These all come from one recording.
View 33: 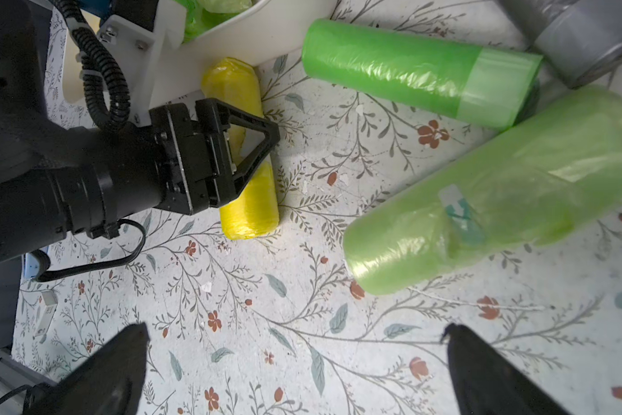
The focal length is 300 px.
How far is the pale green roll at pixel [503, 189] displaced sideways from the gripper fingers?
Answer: 0.095 metres right
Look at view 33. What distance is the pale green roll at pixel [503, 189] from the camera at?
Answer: ~0.143 metres
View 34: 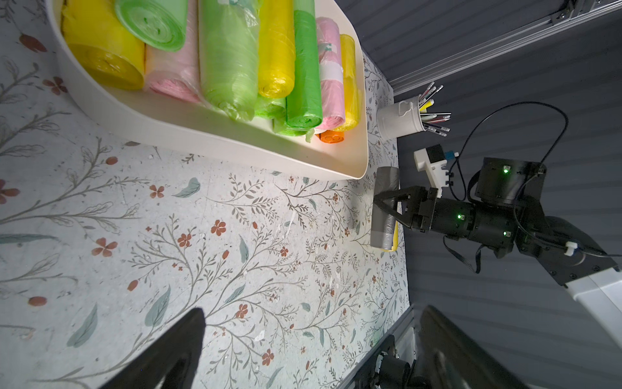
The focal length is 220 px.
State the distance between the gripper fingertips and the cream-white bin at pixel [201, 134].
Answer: ~0.136 metres
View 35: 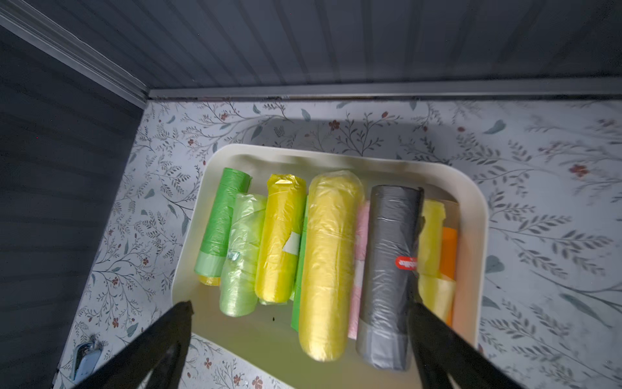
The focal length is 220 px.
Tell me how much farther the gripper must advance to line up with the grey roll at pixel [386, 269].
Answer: ~0.082 metres
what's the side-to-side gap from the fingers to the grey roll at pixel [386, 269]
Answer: 0.075 metres right
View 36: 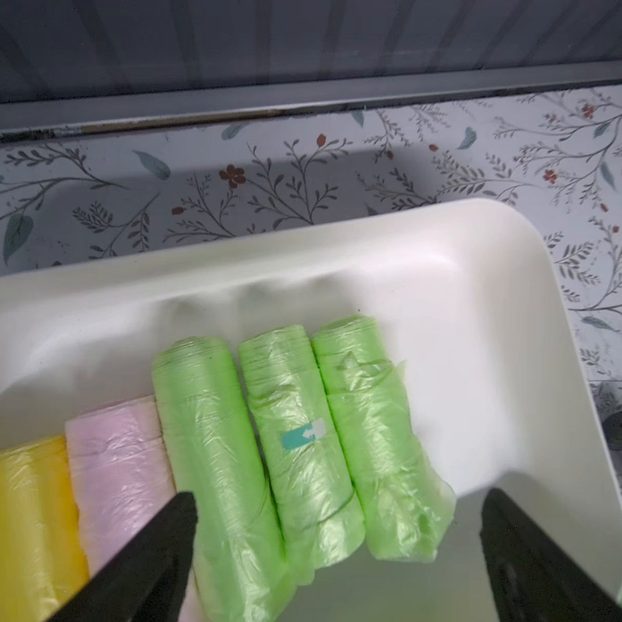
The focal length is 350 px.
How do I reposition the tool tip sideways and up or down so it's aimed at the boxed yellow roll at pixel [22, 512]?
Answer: 0.158 metres left / 0.076 metres down
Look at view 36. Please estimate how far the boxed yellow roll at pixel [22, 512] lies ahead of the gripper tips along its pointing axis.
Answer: ~0.052 metres
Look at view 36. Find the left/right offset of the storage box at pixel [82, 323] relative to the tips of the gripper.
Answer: 0.164 metres left
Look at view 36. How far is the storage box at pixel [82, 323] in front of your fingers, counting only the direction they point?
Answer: ~0.135 metres
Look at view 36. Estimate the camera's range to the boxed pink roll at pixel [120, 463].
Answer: ~0.186 metres
